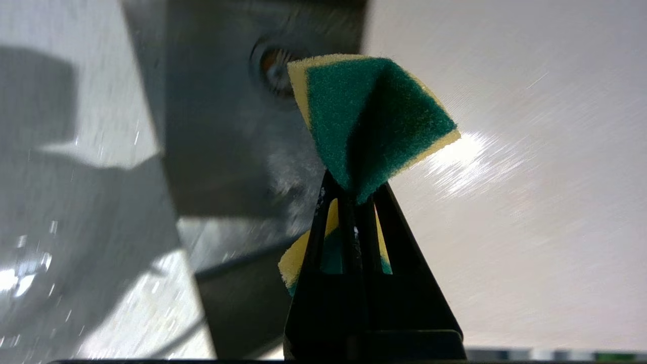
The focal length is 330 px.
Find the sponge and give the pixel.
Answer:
[369, 115]

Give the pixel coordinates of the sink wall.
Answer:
(218, 127)

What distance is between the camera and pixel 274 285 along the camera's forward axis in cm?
24.7
